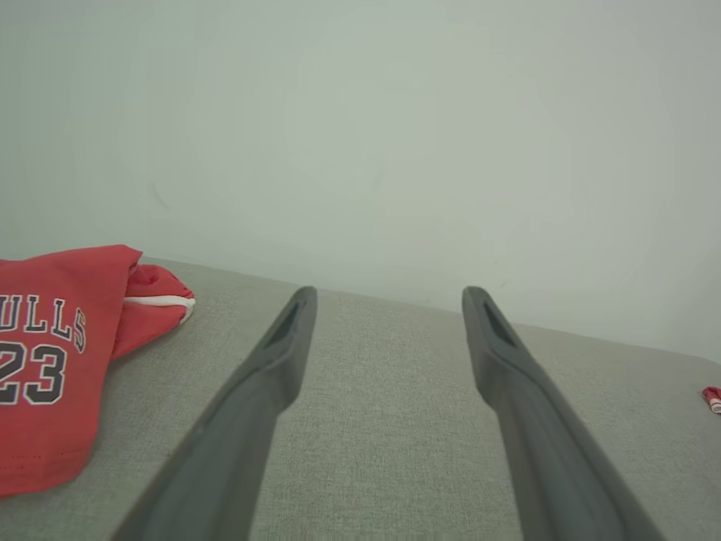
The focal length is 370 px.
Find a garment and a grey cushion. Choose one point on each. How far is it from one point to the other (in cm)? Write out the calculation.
Garment: pixel (20, 325), depth ≈ 18.2 cm
Grey cushion: pixel (387, 466), depth ≈ 24.2 cm
Gap in the image plane ≈ 21.7 cm
Depth gap = 24.2 − 18.2 = 6.0 cm
Total distance = √(gap in the image plane² + depth gap²) = √(21.7² + 6.0²) = 22.5 cm
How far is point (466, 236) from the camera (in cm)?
59.3
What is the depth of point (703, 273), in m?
0.666
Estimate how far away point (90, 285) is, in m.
0.222
